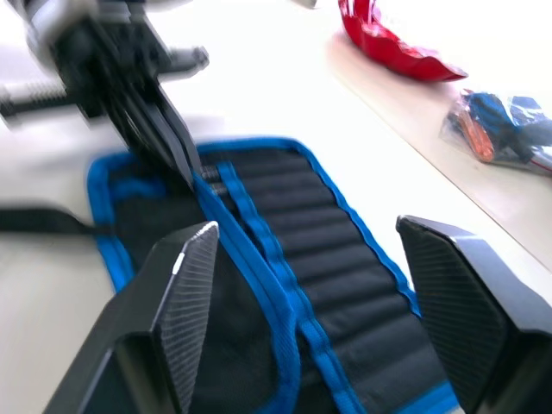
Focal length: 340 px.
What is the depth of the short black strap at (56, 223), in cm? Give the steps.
Actual size ≈ 1.3 cm
Edges: (56, 234), (57, 209)
Apparent size = √((57 - 56)² + (234 - 209)²) = 25 px
Depth = focal length · actual size / apparent size = 340 · 1.3 / 25 = 17.7 cm
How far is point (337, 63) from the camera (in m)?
0.43
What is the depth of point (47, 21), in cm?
16.4
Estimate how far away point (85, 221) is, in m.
0.18
